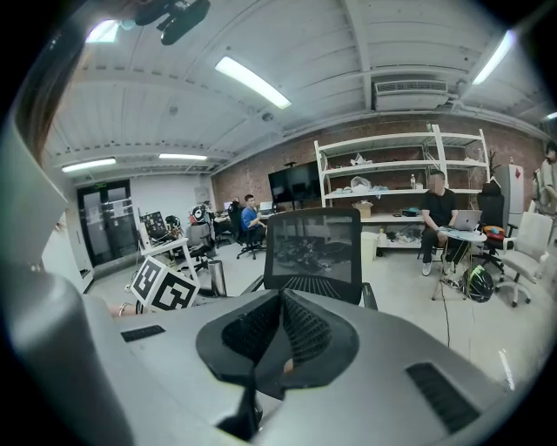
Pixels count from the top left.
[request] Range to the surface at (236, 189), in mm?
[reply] 4555 millimeters
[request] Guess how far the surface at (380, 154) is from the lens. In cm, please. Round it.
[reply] 207 centimeters
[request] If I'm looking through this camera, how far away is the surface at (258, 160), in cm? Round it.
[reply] 381 centimeters
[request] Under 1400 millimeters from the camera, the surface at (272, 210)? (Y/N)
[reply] N
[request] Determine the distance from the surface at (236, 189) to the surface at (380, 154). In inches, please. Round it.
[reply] 173 inches
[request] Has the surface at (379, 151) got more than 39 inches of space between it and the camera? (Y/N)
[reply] Y
